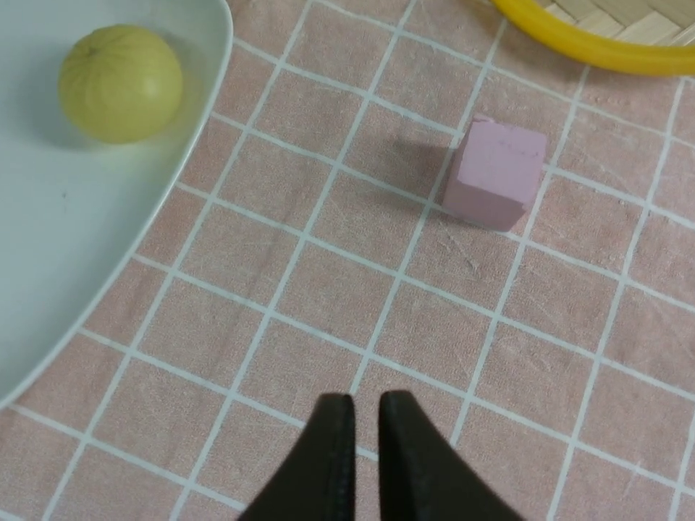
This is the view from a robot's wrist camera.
**Would pixel (305, 99) be farther from the viewpoint than pixel (459, 471)? Answer in JSON.**
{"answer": true}

**How far from the camera would you say pixel (399, 463) is (cm)? Answer in JSON.**
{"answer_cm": 8.9}

**Find the depth of pixel (180, 222). (in cm) Answer in JSON.**
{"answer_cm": 30.7}

**Could you tell me how far apart pixel (180, 222) and pixel (673, 226) really are (cm)? Answer in JSON.**
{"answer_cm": 23.5}

